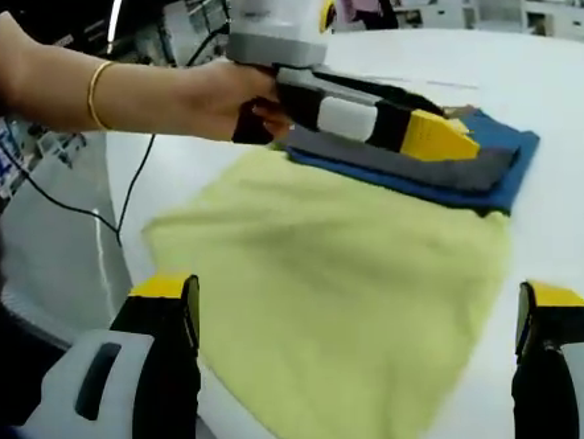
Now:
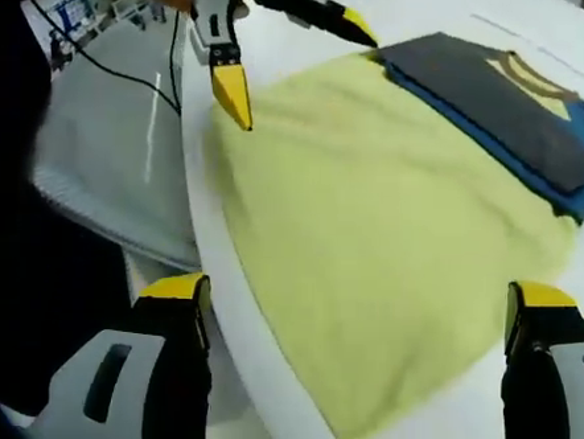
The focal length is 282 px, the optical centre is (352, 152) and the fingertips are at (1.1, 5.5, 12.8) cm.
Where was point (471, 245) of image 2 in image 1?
[405, 276]
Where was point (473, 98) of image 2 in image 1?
[370, 151]
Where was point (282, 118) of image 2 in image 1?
[209, 224]
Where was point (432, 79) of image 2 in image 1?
[329, 148]
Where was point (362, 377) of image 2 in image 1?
[350, 427]
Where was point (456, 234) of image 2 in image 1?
[388, 272]
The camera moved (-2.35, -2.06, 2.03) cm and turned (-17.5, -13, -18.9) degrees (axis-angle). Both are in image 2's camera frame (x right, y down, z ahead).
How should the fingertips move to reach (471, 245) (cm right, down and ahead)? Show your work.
In image 1: (405, 276)
Lens distortion: large, but it has little effect on this depth
Without the rotation = (405, 276) rotated by (17.5, 13, 18.9) degrees = (437, 208)
Parallax in y = 208 - 245 = -37 px
Pixels from centre = 208 - 152 = 56 px
Depth = (focal length · move down - pixels from centre · move ahead) / parallax = (282 · (-2.06) - 56 · 2.03) / (-37) = (-580.92 - 113.68) / (-37) = -694.6 / (-37) = 18.8 cm
Right of the camera ≈ 8.8 cm
Down from the camera ≈ 6.9 cm
Offset = (right, down, depth) - fingertips = (8.8, 6.9, 18.8) - (1.1, 5.5, 12.8) = (7.7, 1.4, 6.0) cm
Between the fingers? no
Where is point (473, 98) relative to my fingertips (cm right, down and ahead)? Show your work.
In image 1: (370, 151)
Lens distortion: too large to triangulate
Depth by eye ≈ 29.6 cm
Right of the camera ≈ 13.8 cm
Down from the camera ≈ -6.2 cm
Offset = (right, down, depth) - fingertips = (13.8, -6.2, 29.6) - (1.1, 5.5, 12.8) = (12.7, -11.7, 16.8) cm
Between the fingers? no
